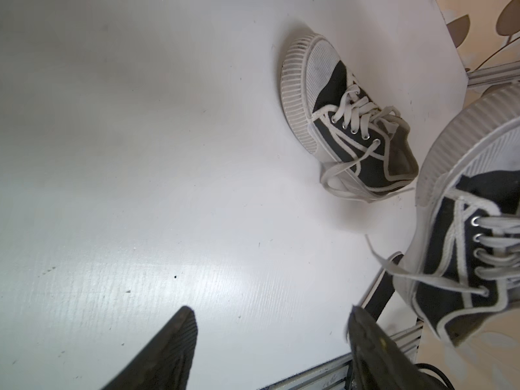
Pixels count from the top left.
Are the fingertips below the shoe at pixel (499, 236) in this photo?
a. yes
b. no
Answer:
a.
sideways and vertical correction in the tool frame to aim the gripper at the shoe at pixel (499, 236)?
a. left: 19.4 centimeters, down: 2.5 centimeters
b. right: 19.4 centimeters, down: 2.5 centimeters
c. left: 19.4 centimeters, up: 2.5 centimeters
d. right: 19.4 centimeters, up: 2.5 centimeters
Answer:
b.
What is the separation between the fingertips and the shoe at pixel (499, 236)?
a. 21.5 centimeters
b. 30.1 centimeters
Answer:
a.
